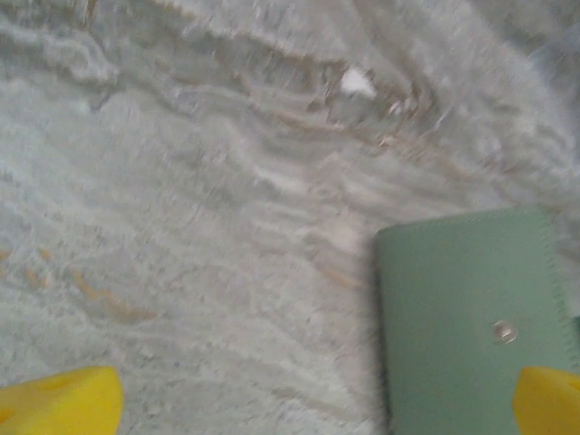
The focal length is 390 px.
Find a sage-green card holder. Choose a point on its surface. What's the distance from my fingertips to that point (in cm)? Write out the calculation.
Where the fingertips would meet: pixel (316, 389), depth ≈ 9.3 cm
Sage-green card holder: pixel (474, 310), depth ≈ 16.5 cm
Ahead = object depth - fingertip depth = 16.5 - 9.3 = 7.2 cm
Right of the fingertips ≈ 6.7 cm
Down from the fingertips ≈ -0.6 cm
Total distance = √(ahead² + right² + down²) = √(7.2² + 6.7² + (-0.6)²) = 9.9 cm
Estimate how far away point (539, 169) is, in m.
0.27
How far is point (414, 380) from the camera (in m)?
0.17
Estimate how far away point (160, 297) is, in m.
0.16
